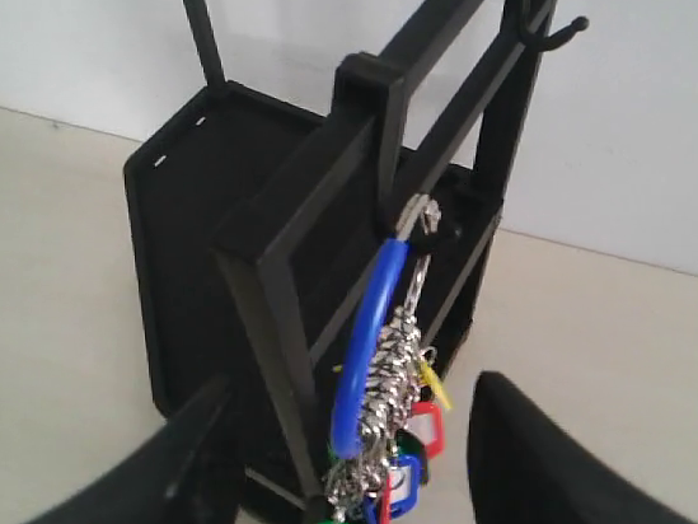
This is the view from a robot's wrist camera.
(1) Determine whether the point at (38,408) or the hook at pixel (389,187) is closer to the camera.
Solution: Pretty sure it's the hook at pixel (389,187).
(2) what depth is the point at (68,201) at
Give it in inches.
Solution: About 25.5 in.
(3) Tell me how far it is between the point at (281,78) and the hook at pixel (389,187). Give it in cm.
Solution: My estimate is 38.8 cm.
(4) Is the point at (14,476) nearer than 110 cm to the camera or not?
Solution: Yes
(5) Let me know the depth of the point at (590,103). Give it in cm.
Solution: It's 44.7 cm away.
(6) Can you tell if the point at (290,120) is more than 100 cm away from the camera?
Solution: No
